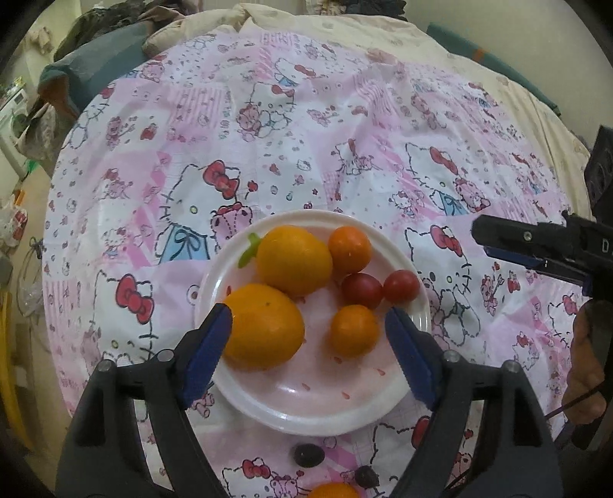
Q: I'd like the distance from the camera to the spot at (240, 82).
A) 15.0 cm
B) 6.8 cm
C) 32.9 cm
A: C
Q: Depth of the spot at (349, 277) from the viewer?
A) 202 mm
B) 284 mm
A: A
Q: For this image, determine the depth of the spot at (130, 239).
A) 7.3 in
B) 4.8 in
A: A
